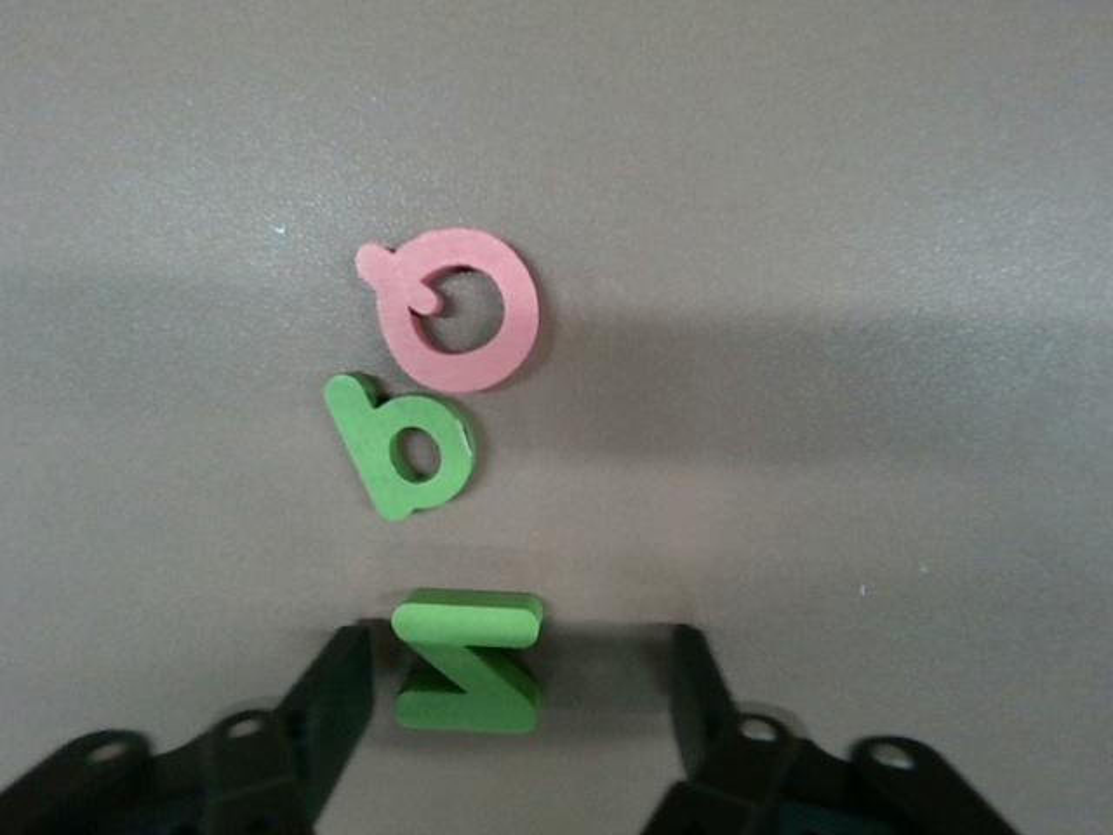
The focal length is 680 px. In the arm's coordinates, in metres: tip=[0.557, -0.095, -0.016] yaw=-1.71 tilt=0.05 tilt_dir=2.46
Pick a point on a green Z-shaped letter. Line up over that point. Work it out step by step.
Green Z-shaped letter: pixel (466, 661)
Where the gripper would land: (519, 679)
Offset right in the image ≈ -0.011 m
Offset up in the image ≈ 0.013 m
Image right, in the arm's axes = (cos(yaw), sin(yaw)) = (cos(-1.71), sin(-1.71)) = (-0.139, -0.990)
Image up, in the arm's axes = (-sin(yaw), cos(yaw)) = (0.990, -0.139)
Move = offset right * image right + offset up * image up = -0.011 * (-0.139, -0.990) + 0.013 * (0.990, -0.139) = (0.014, 0.009) m
Target = tip + move = (0.557, -0.095) + (0.014, 0.009) = (0.571, -0.086) m
Length of the move = sqrt(0.014^2 + 0.009^2) = 0.017 m
Lined up already (within 0.02 m)? 0.017 < 0.02, so yes
